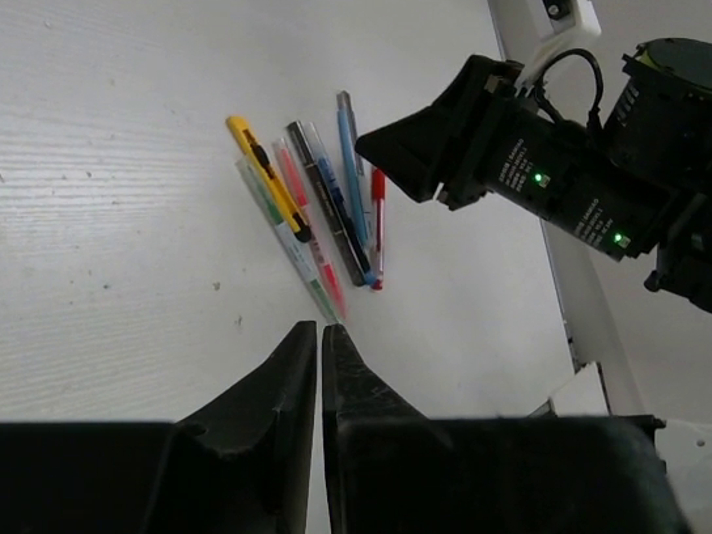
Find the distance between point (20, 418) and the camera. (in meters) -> It's roughly 0.230 meters from the lens.
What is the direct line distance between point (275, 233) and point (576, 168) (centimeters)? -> It comes to 20.2 centimeters.
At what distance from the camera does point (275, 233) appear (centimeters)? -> Looks like 37.0 centimeters.
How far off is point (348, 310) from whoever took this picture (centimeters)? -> Around 41.2 centimeters.
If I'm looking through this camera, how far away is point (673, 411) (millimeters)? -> Roughly 763 millimeters from the viewpoint.
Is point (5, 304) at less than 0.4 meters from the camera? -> yes
